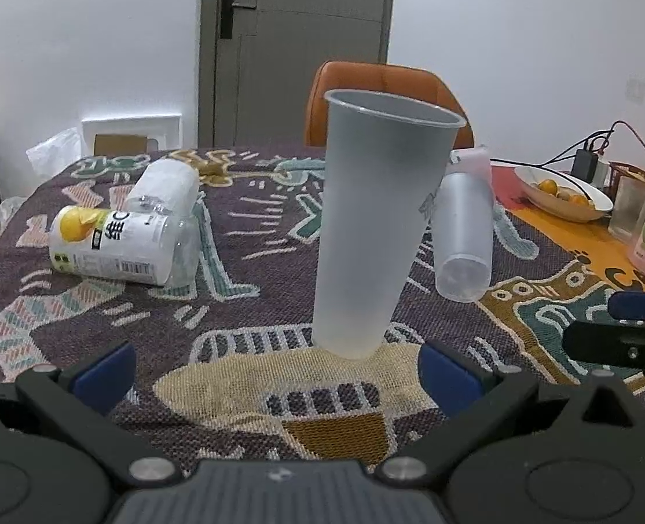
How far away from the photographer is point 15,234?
1.299 feet

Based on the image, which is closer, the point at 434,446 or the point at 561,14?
the point at 434,446

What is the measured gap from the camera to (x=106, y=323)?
305mm

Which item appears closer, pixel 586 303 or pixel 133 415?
pixel 133 415

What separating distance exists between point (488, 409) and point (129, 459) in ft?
0.22

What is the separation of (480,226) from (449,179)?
0.09m

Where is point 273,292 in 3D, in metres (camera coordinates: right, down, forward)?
(-0.042, 0.027, 0.373)

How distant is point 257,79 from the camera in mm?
1747

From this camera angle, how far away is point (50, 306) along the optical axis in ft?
1.02

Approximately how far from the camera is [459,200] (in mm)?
441

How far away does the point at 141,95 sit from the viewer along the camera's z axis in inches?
63.51

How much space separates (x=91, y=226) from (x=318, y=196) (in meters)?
0.31

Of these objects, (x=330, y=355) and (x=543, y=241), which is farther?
(x=543, y=241)

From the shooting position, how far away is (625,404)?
0.07 metres

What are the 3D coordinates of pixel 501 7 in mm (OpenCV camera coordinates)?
(598, -799, 1125)

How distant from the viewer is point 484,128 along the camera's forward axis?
1.33m

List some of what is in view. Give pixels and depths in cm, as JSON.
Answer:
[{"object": "fruit bowl", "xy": [564, 198], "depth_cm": 67.6}, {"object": "orange chair", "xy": [380, 77], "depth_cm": 102.2}, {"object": "patterned cloth", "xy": [63, 311], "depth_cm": 30.9}, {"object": "labelled bottle", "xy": [118, 245], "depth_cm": 32.2}, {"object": "frosted cup", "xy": [379, 230], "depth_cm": 25.3}]

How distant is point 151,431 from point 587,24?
1.23m
